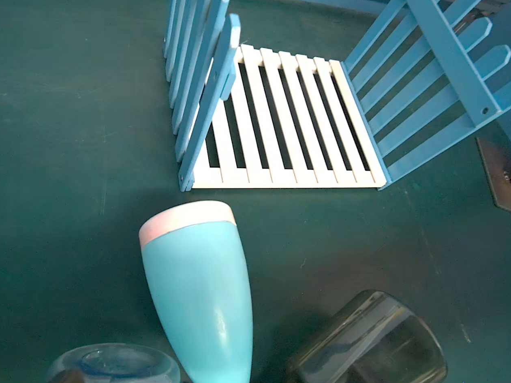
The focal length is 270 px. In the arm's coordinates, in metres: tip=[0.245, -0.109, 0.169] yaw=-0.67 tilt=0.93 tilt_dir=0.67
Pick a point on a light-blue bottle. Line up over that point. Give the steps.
Light-blue bottle: pixel (189, 239)
Spot straight below the gripper: (173, 359)
Gap right in the image ≈ 0.005 m
Gap up in the image ≈ 0.071 m
Image right, in the arm's axes = (cos(yaw), sin(yaw)) = (cos(-0.67), sin(-0.67)) = (0.784, -0.621)
Image up, in the arm's axes = (-sin(yaw), cos(yaw)) = (0.621, 0.784)
Move = gap right × image right + gap up × image up = 0.005 × (0.784, -0.621) + 0.071 × (0.621, 0.784) = (0.048, 0.053) m
New position = tip + move = (0.245, -0.109) + (0.048, 0.053) = (0.293, -0.056) m
Distance to move = √(0.048² + 0.053²) = 0.072 m
Already lined up (within 0.02 m)? 0.072 ≥ 0.02, so no
